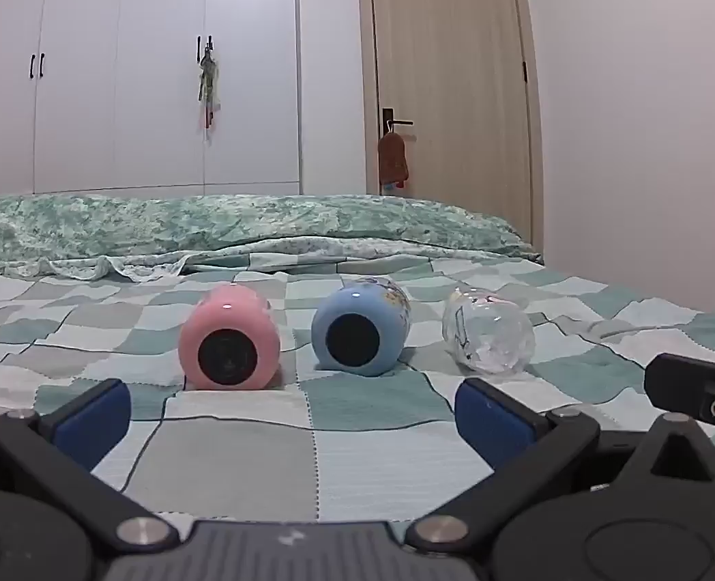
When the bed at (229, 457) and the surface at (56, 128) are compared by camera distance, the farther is the surface at (56, 128).
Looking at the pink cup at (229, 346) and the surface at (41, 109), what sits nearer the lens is the pink cup at (229, 346).
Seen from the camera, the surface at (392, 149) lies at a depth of 2.259 m.
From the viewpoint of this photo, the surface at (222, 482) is 0.243 m away.
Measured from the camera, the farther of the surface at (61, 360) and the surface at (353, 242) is the surface at (353, 242).
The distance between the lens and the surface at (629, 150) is 1.799 m.
